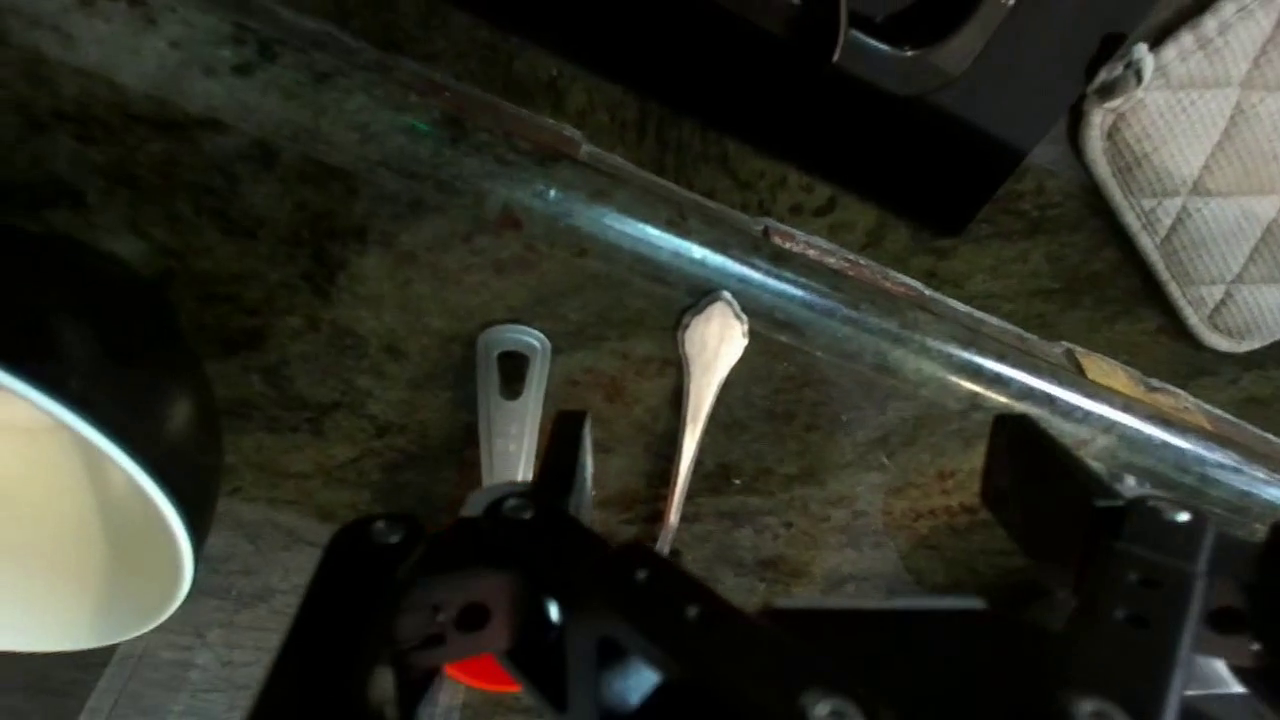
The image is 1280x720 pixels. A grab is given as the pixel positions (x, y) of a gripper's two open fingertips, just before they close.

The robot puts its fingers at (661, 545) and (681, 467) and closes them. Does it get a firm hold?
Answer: No

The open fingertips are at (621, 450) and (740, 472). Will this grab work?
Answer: Yes

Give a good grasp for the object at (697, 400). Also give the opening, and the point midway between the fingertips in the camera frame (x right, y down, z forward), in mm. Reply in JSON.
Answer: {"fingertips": [[638, 441], [730, 452]], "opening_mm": 30, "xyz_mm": [12, 26, 231]}

